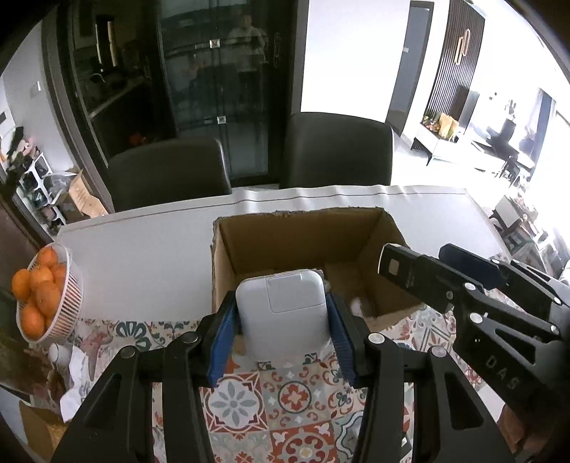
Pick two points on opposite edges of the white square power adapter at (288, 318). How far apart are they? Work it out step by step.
True size ≈ 4.2 cm
Edge pixels: (241, 327), (327, 312)
Size in pixels = √((327 - 241)² + (327 - 312)²) = 87 px
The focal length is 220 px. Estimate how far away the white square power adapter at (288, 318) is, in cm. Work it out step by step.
Depth = focal length · true size / size in pixels = 220 · 4.2 / 87 = 10.6 cm
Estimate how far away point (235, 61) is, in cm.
88.5
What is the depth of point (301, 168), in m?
0.669
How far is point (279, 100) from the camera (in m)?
1.133
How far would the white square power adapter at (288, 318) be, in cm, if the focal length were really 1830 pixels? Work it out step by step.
Depth = focal length · true size / size in pixels = 1830 · 4.2 / 87 = 88.3 cm
